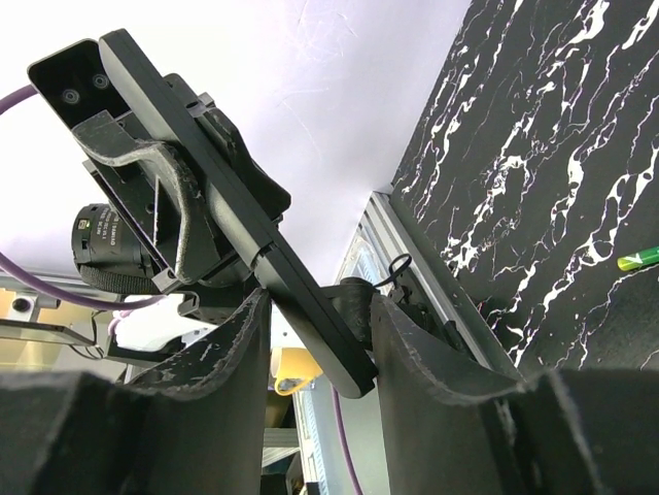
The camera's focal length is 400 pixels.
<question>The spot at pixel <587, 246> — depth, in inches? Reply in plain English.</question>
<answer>It's about 13.3 in away.</answer>
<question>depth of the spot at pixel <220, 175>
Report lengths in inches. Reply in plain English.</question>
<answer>Looks like 5.3 in.</answer>
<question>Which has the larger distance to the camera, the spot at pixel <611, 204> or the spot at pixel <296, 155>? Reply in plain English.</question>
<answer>That's the spot at pixel <296, 155>.</answer>
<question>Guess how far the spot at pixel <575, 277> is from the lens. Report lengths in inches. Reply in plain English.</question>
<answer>Close to 13.6 in.</answer>
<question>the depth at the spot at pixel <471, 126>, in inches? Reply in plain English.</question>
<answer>About 20.3 in from the camera.</answer>
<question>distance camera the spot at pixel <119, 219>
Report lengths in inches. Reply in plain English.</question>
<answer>10.7 in from the camera.</answer>
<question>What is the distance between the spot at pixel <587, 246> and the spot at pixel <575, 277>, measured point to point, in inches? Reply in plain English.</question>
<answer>Roughly 1.1 in in a straight line.</answer>
